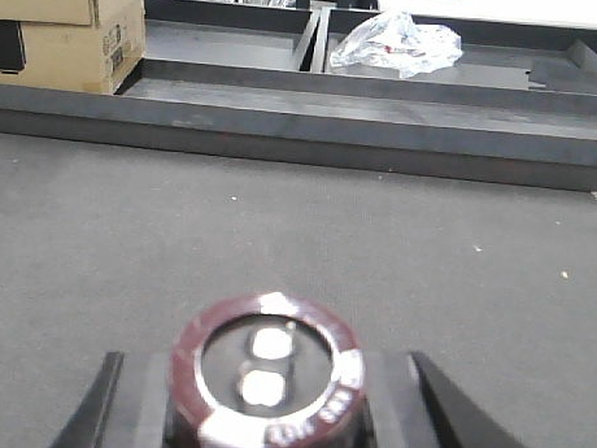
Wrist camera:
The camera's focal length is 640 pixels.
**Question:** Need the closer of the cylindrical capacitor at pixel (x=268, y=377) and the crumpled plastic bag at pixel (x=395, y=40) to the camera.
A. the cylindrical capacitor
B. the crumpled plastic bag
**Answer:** A. the cylindrical capacitor

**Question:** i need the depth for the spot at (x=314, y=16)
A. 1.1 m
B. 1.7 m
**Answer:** B. 1.7 m

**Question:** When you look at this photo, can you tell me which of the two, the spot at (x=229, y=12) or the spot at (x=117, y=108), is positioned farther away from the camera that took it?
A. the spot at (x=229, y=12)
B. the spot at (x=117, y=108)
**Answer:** A. the spot at (x=229, y=12)

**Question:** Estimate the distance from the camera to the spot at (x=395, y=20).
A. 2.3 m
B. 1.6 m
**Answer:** B. 1.6 m

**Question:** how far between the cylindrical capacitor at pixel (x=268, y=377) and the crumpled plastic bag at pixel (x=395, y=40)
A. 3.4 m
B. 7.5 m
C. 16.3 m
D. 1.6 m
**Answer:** D. 1.6 m

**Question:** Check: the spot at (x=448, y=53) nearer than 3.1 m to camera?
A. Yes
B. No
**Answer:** A. Yes

